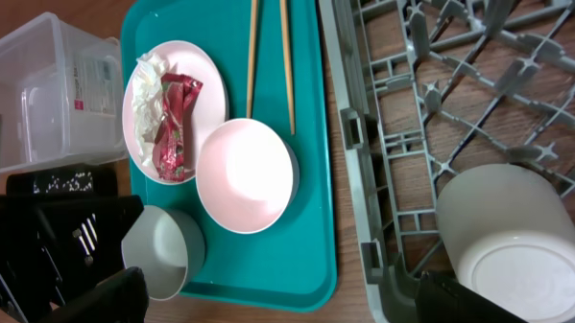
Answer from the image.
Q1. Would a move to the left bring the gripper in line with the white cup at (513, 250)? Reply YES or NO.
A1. NO

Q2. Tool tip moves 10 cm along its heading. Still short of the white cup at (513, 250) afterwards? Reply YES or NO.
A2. NO

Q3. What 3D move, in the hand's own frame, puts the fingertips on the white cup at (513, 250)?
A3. 11.5 cm right / 2.8 cm down / 5.1 cm forward

